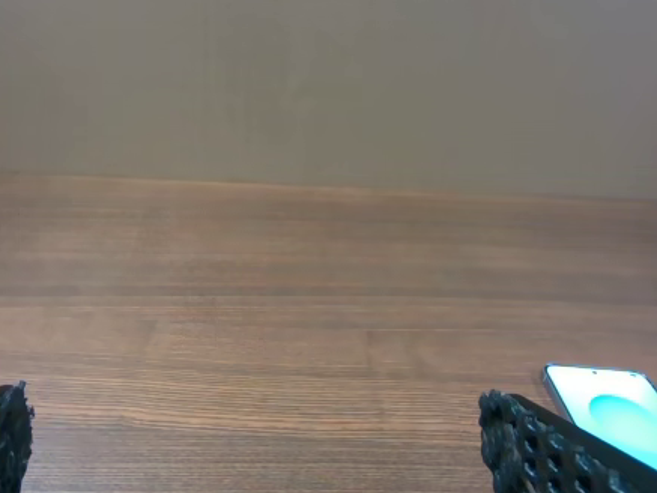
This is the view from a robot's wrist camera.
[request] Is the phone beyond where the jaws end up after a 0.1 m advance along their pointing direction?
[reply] Yep.
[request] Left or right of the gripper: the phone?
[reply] Right.
